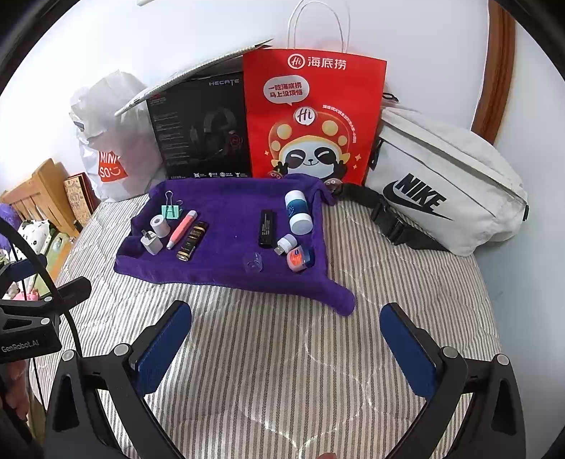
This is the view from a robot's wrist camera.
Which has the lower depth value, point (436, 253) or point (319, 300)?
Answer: point (319, 300)
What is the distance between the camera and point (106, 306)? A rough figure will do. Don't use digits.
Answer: two hundred sixty-eight millimetres
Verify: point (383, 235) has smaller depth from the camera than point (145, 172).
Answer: yes
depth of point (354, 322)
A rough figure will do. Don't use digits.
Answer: two hundred sixty millimetres
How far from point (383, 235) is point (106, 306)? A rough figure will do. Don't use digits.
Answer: four hundred ninety-eight millimetres
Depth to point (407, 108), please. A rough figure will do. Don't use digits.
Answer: three hundred three millimetres
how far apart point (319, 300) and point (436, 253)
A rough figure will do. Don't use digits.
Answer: two hundred forty-four millimetres
